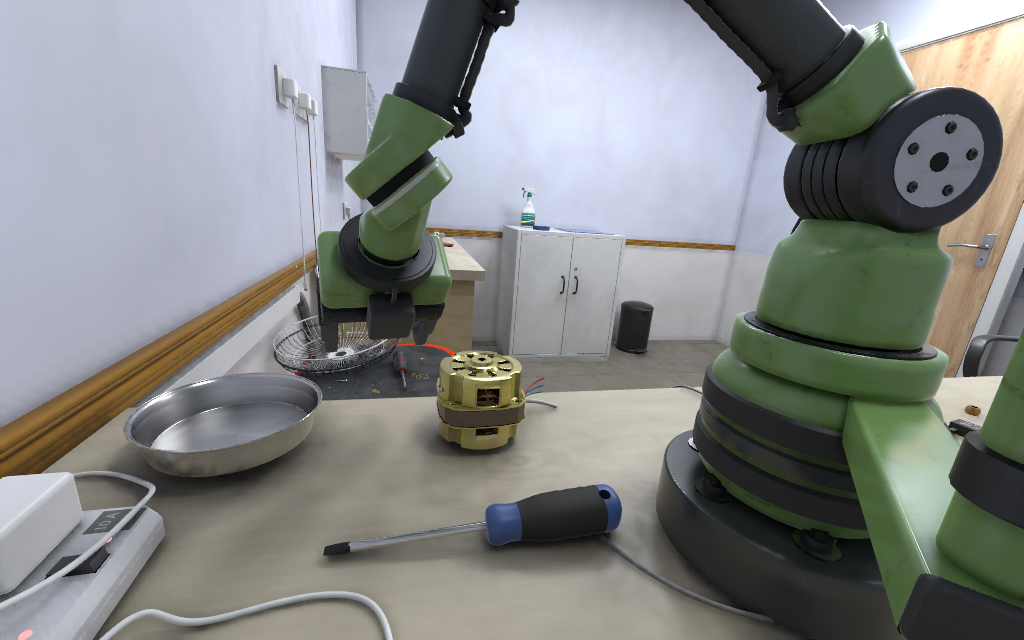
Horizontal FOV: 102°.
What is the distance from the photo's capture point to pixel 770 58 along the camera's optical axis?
234mm

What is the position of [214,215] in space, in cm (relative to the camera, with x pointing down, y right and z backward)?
(-17.9, -51.0, -71.6)

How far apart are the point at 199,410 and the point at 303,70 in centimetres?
127.8

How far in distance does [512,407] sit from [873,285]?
283 mm

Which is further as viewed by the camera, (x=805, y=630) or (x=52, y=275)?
(x=52, y=275)

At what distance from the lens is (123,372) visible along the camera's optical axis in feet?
1.52

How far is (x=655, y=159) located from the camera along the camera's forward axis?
10.455 feet

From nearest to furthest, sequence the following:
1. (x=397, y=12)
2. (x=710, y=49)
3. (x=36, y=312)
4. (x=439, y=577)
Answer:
(x=439, y=577)
(x=36, y=312)
(x=397, y=12)
(x=710, y=49)

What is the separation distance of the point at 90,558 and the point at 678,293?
3.73 m

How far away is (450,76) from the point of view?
23.4 centimetres

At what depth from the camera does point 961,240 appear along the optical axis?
6.583 ft

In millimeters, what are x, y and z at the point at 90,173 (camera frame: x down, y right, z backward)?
(-154, -442, -438)

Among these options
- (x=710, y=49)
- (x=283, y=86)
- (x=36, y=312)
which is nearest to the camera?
(x=36, y=312)

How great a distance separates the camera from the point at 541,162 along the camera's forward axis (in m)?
3.00

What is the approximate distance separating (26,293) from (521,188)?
9.363 ft

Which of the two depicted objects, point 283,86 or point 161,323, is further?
point 283,86

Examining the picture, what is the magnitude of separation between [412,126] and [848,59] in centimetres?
23.6

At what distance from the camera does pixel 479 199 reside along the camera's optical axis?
2.97m

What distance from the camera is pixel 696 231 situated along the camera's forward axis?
3.44m

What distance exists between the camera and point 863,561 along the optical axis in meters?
0.25

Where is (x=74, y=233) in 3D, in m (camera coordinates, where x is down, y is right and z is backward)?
(-0.086, -0.437, -0.418)

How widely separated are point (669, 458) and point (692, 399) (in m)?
0.25

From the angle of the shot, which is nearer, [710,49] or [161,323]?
[161,323]
